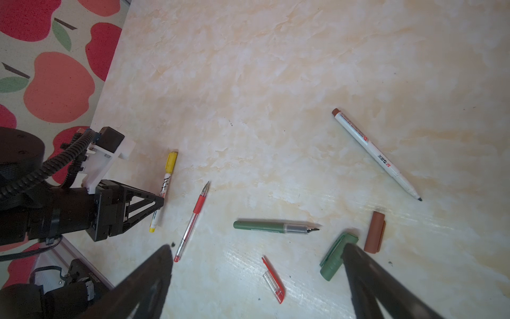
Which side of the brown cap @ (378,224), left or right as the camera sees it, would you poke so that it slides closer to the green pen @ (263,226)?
Right.
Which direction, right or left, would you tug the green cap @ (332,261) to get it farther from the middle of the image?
Right.
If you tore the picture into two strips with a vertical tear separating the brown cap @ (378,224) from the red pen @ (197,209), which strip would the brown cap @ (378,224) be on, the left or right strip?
Right.
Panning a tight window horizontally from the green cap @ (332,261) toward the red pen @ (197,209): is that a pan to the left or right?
Left.
